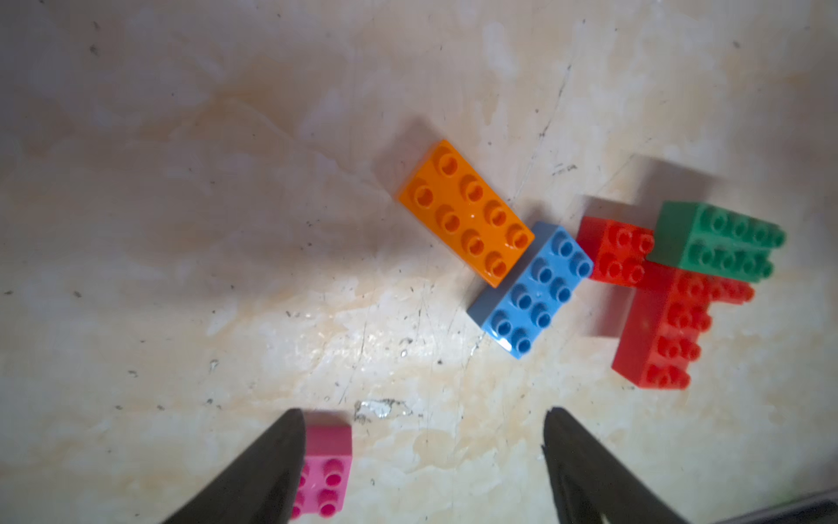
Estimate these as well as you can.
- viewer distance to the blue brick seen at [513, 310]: 0.151 m
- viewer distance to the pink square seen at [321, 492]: 0.144 m
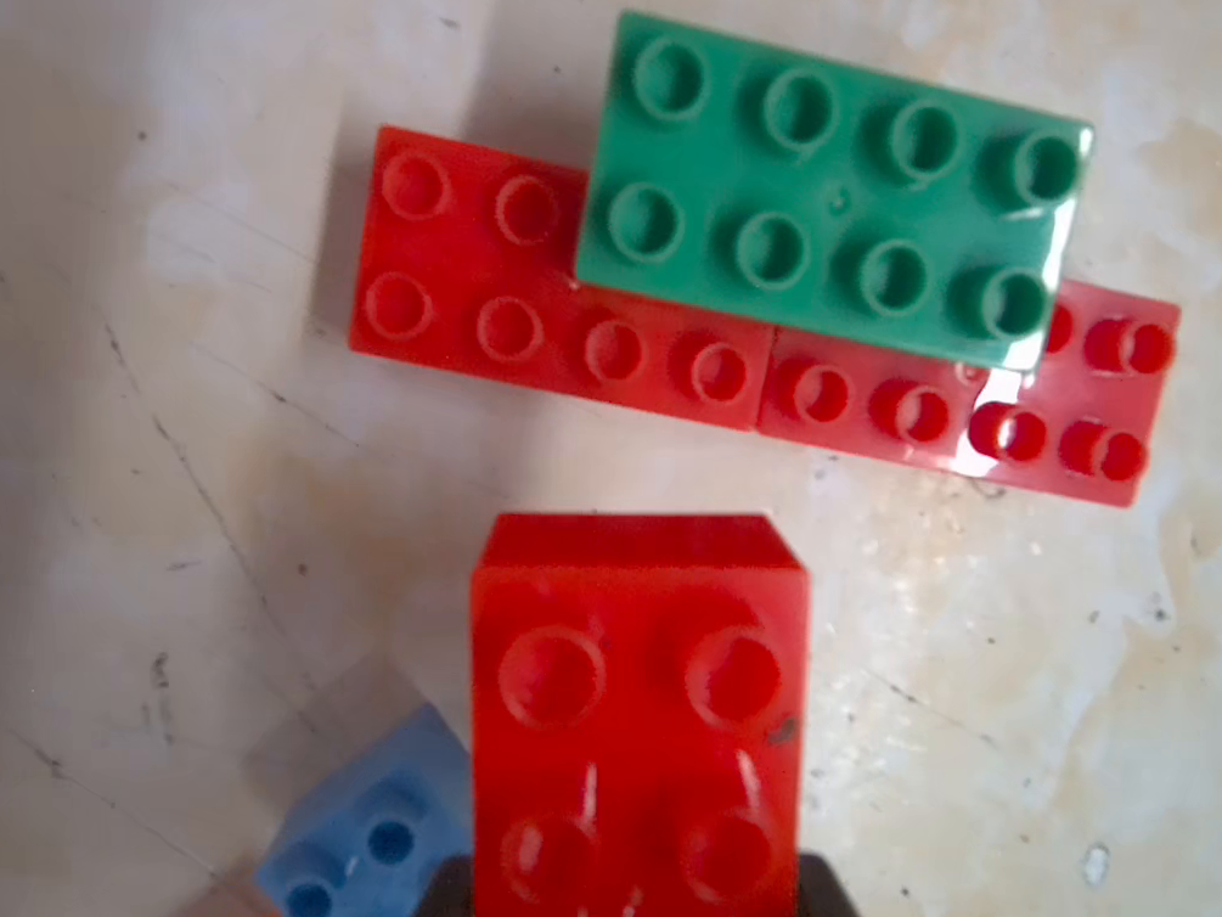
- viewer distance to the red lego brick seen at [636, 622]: 0.072 m
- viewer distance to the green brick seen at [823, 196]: 0.104 m
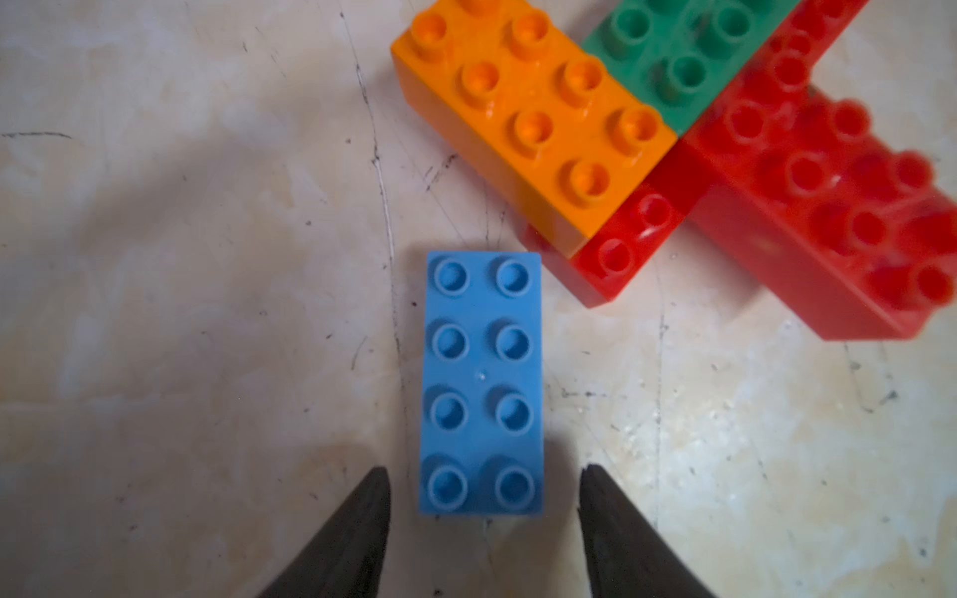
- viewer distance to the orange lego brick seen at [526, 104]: 0.075 m
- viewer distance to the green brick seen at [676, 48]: 0.077 m
